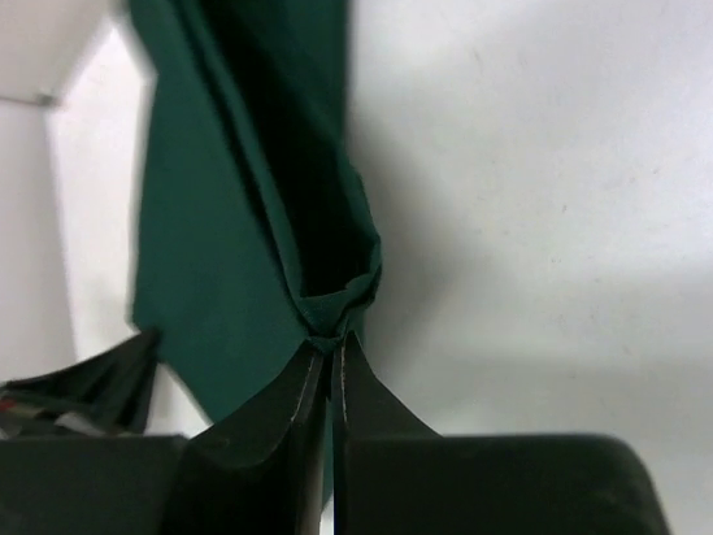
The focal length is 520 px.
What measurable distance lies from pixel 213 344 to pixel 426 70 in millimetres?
235

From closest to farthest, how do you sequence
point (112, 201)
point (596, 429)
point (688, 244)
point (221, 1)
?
1. point (688, 244)
2. point (596, 429)
3. point (221, 1)
4. point (112, 201)

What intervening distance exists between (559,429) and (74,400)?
0.344 metres

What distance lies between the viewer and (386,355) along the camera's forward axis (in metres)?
0.259

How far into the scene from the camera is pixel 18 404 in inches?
14.61

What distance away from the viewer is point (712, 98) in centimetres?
15.8

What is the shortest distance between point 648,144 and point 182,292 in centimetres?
32.8

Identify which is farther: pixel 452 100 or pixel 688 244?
pixel 452 100

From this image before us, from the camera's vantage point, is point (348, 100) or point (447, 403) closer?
point (447, 403)

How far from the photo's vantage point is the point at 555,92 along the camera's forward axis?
194mm

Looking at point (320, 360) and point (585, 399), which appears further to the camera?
point (585, 399)

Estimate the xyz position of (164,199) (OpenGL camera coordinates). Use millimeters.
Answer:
(-154, 54, -409)

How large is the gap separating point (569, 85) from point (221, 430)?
6.92 inches

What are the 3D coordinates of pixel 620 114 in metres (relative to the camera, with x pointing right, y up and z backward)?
(0.091, 0.053, -0.178)

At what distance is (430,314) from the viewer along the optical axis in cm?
23.9

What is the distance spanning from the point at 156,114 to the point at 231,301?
0.570 feet

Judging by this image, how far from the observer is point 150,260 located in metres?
0.435

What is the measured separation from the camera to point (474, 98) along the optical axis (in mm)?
219

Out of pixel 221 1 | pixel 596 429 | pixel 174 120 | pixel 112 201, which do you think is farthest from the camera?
pixel 112 201

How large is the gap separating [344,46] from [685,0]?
0.512 ft

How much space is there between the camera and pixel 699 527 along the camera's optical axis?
16.4 cm

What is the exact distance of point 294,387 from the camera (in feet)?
0.326

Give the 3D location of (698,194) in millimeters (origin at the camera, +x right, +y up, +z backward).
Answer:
(108, 23, -162)
